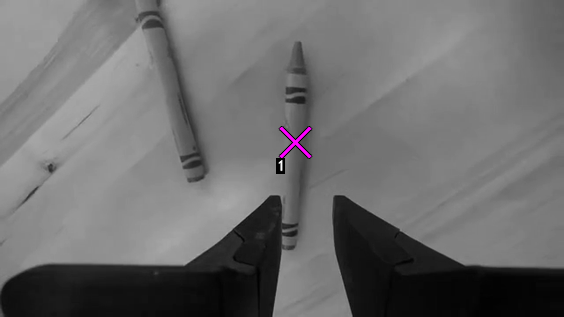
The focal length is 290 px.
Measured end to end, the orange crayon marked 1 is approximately 9.3 cm.
